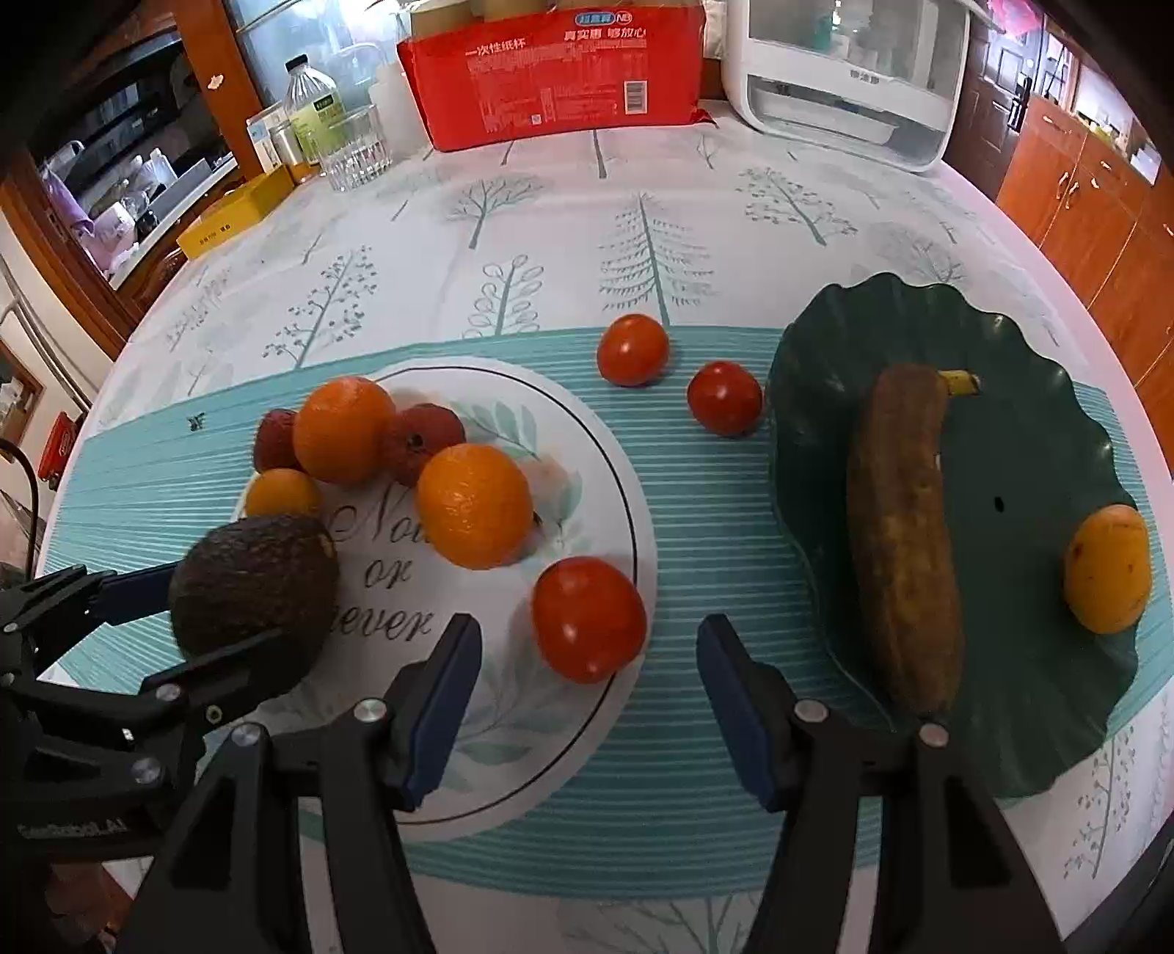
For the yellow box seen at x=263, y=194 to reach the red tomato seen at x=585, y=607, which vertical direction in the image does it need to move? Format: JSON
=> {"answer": "down"}
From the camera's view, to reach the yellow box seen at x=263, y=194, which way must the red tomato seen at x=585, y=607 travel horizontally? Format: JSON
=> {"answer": "left"}
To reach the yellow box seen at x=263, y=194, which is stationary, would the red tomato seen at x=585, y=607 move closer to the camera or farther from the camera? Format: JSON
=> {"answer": "farther"}
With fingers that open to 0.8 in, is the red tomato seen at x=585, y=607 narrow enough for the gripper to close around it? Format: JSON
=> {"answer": false}
